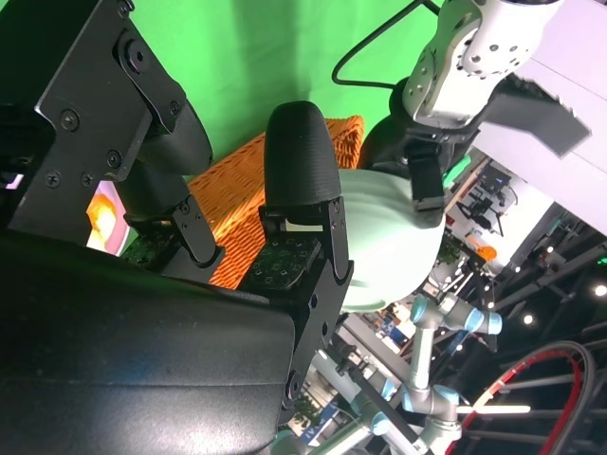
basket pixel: (x=242, y=174)
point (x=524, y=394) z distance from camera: 4.84 metres
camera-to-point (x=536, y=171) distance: 2.75 metres
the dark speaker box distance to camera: No dark speaker box in view
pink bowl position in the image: Not in frame
